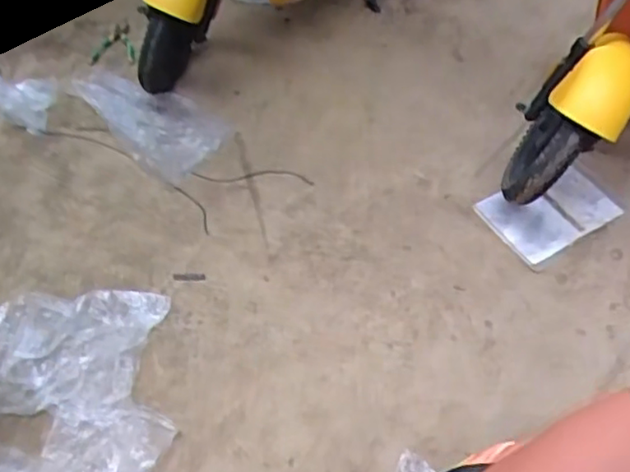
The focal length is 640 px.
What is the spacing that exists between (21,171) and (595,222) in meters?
1.525

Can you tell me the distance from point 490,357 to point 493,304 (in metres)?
0.135

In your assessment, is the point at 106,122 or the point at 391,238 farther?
the point at 106,122

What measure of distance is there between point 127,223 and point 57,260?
0.191 meters

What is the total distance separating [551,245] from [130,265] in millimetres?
1071

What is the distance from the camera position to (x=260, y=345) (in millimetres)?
1475

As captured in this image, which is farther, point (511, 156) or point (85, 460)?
point (511, 156)

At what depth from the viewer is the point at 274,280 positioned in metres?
1.572

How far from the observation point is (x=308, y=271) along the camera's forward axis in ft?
5.231

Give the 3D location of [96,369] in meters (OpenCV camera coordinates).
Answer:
(-0.479, 0.293, 1.408)

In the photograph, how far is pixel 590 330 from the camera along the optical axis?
1.522 metres

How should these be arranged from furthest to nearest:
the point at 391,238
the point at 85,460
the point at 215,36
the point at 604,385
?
the point at 215,36 → the point at 391,238 → the point at 604,385 → the point at 85,460

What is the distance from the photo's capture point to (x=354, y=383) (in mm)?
1420

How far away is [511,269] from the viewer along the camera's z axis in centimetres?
160.2

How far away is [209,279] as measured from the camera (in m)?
1.561

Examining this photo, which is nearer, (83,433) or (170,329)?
(83,433)

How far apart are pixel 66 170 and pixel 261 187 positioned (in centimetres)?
51.8

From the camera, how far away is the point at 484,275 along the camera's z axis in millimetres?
1574

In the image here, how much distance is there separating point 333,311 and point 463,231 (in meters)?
0.410

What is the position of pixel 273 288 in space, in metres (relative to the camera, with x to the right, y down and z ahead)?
(-0.101, 0.127, 1.561)

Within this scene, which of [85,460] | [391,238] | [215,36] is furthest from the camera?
[215,36]

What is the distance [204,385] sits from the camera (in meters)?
1.416

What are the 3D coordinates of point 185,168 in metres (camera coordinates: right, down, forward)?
(-0.349, -0.183, 1.731)
